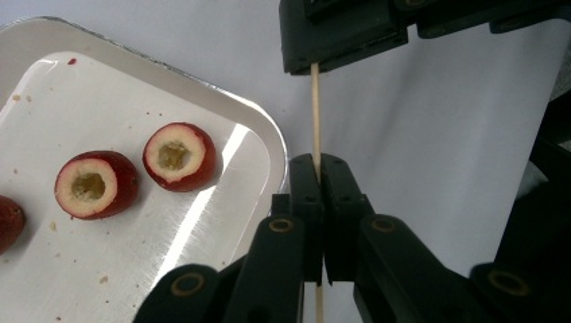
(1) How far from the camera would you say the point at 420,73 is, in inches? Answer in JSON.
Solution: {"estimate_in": 6.2}
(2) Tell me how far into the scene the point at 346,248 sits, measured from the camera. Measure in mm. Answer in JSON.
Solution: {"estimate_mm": 76}
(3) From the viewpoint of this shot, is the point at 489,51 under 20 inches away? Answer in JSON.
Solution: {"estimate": true}
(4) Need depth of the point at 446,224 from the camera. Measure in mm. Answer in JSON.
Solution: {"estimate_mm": 147}
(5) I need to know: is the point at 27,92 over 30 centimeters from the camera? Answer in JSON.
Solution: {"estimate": false}
